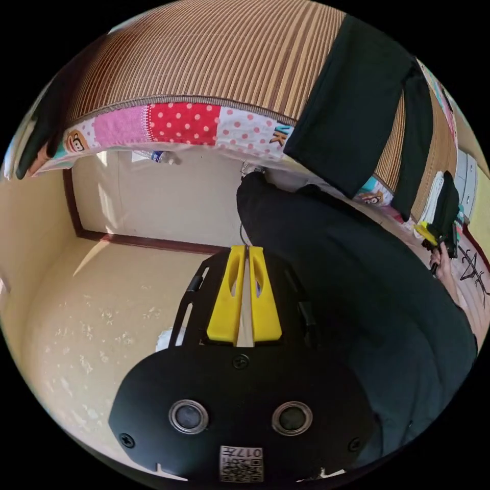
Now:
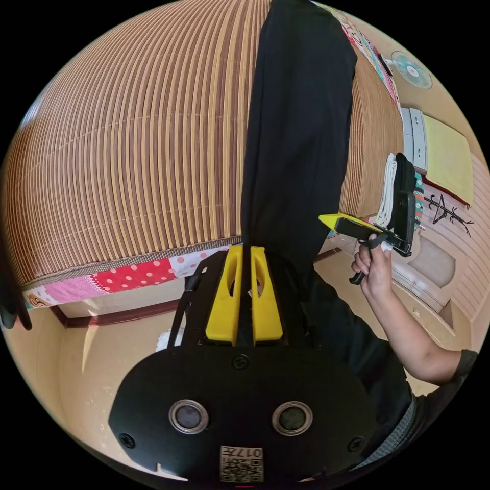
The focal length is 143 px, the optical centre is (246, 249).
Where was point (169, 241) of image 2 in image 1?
[228, 94]
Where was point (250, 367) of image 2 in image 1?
on the gripper
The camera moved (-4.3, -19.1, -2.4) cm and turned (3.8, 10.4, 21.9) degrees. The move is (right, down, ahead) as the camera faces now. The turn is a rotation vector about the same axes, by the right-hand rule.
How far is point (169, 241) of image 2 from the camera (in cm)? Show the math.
Match in image 1: (228, 94)
Lens distortion: too large to triangulate
Depth by eye ≈ 16.5 cm
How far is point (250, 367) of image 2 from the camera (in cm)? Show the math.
Match in image 1: it moves with the camera, so can't triangulate
Depth by eye ≈ 4.4 cm
